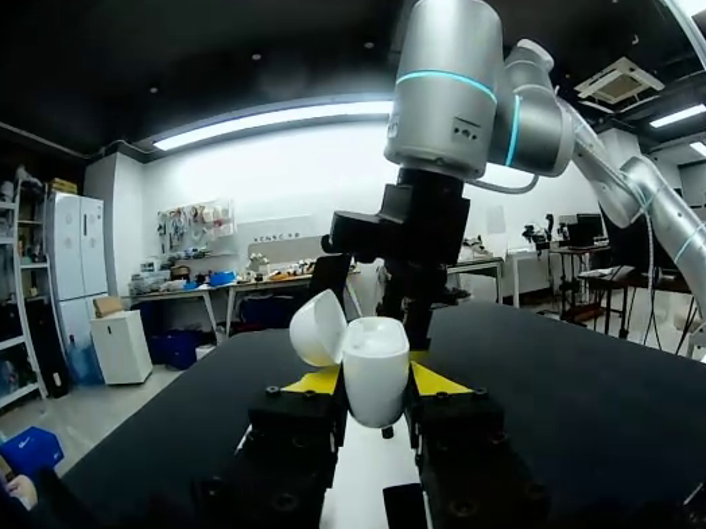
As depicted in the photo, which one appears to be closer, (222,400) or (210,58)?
(222,400)

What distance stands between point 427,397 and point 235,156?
363.7 cm

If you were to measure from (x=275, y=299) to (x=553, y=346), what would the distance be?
7.618ft

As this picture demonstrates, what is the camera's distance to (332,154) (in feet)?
10.294

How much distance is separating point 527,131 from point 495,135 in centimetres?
3.3

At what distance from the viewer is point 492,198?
3092 millimetres

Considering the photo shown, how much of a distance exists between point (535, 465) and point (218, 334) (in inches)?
110.39

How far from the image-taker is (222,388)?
1.175ft

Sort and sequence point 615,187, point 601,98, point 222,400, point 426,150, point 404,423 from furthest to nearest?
point 601,98 > point 615,187 > point 222,400 > point 404,423 > point 426,150

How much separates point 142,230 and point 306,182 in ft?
7.842

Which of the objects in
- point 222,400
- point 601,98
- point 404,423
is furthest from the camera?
point 601,98

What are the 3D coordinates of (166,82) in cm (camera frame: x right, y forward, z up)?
(-229.8, 231.5, 210.9)

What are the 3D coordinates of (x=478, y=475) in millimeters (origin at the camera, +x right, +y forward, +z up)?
(30, 51, -54)

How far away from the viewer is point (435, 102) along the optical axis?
0.192m

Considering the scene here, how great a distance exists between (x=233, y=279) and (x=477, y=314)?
2631mm

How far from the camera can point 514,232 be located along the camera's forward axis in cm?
307.5

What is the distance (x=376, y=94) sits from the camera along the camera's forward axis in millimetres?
2606

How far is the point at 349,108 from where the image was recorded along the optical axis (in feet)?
8.804

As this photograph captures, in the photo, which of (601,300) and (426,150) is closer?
(426,150)

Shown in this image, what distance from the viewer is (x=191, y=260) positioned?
307.2 cm

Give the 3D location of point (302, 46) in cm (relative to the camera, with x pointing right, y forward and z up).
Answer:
(-60.5, 234.2, 230.5)

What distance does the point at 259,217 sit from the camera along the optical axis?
3105 mm

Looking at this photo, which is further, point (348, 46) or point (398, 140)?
point (348, 46)
